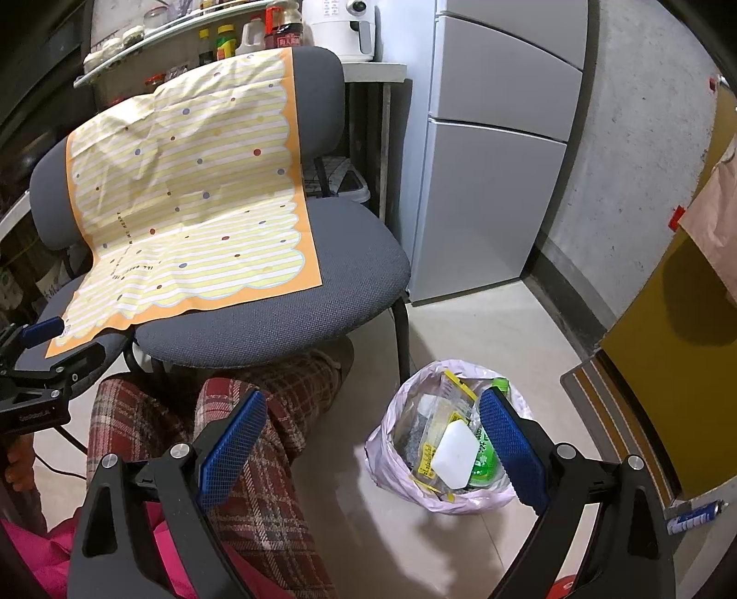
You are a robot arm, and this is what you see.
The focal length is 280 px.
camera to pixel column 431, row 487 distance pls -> 14.7 inches
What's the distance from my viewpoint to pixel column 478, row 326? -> 36.2 inches
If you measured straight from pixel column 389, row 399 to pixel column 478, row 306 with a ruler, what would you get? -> 18.9 inches
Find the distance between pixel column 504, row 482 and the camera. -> 14.9 inches
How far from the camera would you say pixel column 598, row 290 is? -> 29.9 inches
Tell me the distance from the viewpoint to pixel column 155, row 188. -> 17.0 inches
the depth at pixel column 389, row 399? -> 30.2 inches
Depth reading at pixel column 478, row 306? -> 38.6 inches
